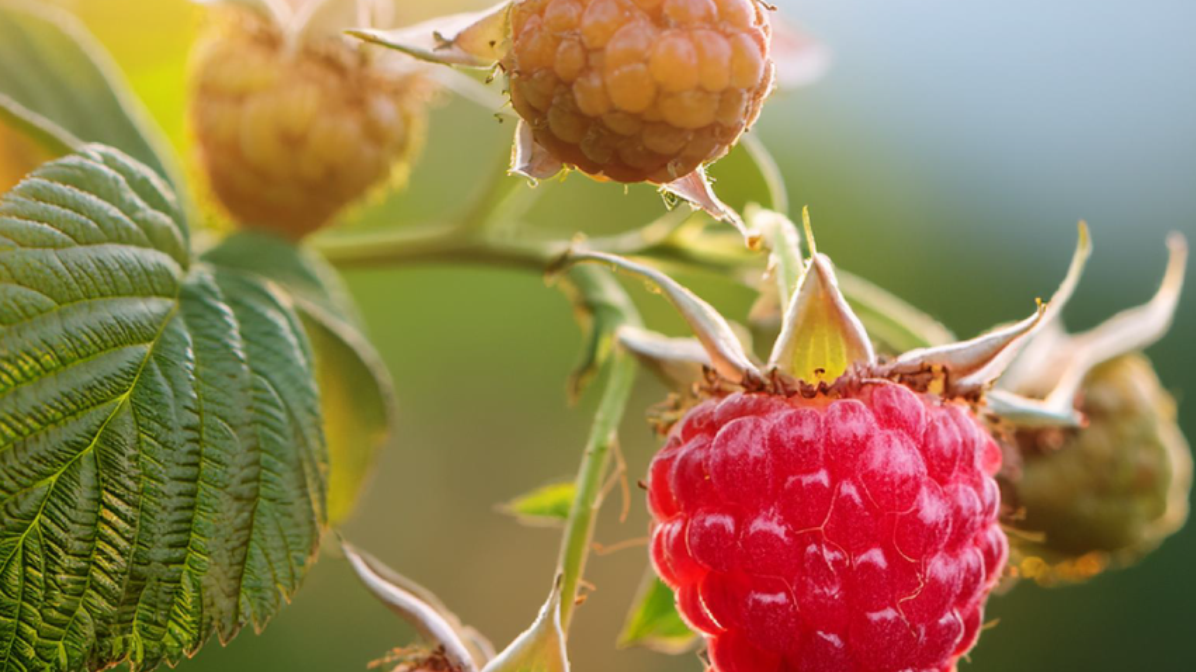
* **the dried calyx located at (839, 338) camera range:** 110 millimeters.
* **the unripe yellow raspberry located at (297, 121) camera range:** 129 millimeters.
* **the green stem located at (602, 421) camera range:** 115 millimeters.
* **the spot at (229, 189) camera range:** 130 millimeters.
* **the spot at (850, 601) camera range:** 108 millimeters.
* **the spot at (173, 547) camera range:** 106 millimeters.
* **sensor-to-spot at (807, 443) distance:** 109 millimeters.
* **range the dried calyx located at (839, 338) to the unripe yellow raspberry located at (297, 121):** 37 millimeters.
